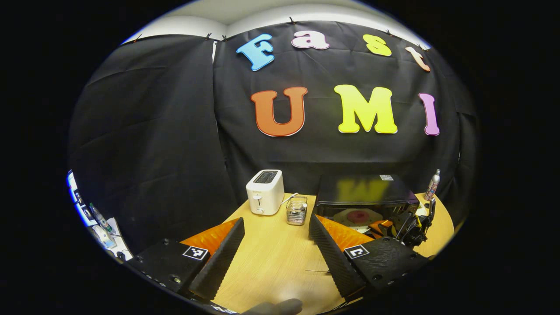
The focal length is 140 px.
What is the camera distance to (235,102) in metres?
0.690

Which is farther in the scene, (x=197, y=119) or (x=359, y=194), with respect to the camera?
(x=197, y=119)

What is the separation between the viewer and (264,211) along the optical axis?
19.95 inches

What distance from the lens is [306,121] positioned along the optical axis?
0.651 m

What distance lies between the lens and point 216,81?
66.5cm

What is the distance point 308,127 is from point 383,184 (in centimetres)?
45.2

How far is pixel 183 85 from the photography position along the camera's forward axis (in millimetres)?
510

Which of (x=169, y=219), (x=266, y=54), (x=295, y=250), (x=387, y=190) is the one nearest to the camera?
(x=387, y=190)

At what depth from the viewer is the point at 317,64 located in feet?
1.795

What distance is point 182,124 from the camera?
1.804 ft

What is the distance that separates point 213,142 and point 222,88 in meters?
0.374

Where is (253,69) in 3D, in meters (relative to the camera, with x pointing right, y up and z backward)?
(-0.148, 0.603, -0.645)

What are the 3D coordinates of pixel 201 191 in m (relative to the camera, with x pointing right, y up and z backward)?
(-0.422, -0.190, -0.653)

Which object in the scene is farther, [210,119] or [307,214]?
[210,119]

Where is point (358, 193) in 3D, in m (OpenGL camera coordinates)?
(0.216, -0.103, -0.328)

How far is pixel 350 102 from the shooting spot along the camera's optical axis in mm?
568

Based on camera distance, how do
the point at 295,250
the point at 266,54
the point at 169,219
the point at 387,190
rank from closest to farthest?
1. the point at 387,190
2. the point at 295,250
3. the point at 169,219
4. the point at 266,54

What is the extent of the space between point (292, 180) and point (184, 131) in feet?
2.082

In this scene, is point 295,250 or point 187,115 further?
point 187,115

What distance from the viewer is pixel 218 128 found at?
2.459 ft

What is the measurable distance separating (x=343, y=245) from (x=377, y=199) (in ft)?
0.946

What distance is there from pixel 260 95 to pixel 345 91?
44.2 cm

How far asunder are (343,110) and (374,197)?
1.617 feet
